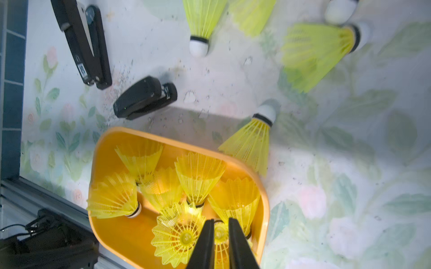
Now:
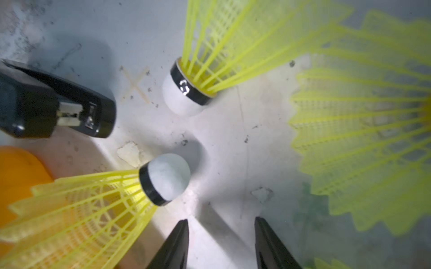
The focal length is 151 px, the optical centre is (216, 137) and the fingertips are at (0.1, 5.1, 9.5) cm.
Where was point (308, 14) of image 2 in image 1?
out of view
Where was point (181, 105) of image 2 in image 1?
[198, 48]
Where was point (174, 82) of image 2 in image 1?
[192, 40]
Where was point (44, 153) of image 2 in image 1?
[152, 133]
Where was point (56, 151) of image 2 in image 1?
[156, 129]
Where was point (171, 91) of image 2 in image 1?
[194, 45]
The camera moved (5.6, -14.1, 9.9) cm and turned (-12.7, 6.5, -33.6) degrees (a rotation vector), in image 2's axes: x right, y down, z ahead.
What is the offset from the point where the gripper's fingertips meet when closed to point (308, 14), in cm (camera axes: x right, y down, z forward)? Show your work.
In image 1: out of view, so can't triangulate
Estimated depth ≈ 8.2 cm
Right of the camera ≈ 5.0 cm
Down from the camera ≈ -6.3 cm
Offset = (right, down, depth) - fingertips = (5.0, -6.3, 8.2) - (0.1, 5.1, 9.5) = (4.9, -11.4, -1.3) cm
Between the fingers? no
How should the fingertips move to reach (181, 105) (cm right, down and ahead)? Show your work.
In image 1: (198, 48)
Lens distortion: small, but non-square pixels can throw off triangulation
Estimated depth ≈ 8.2 cm
Right of the camera = (x - centre x) * depth / focal length = (181 - 216) * 8.2 / 151 = -1.9 cm
Down from the camera = (y - centre y) * depth / focal length = (105 - 137) * 8.2 / 151 = -1.7 cm
Offset = (right, down, depth) - fingertips = (-1.9, -1.7, 8.2) - (0.1, 5.1, 9.5) = (-2.0, -6.8, -1.3) cm
Between the fingers? no
